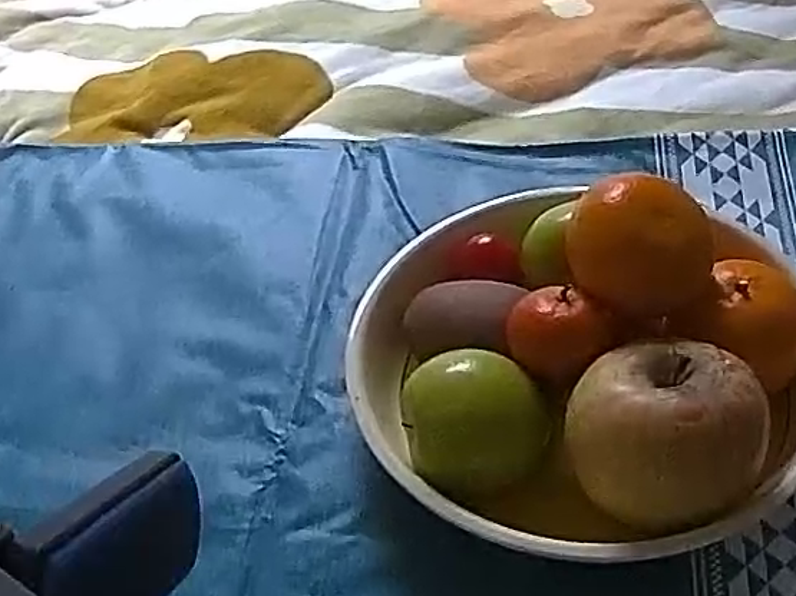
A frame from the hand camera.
Would denying that the green apple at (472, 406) is to the right of the big orange at (640, 244) be a mistake?
no
To tow the green apple farther from the big orange at (640, 244), which way should the robot drag it, right or left?
left
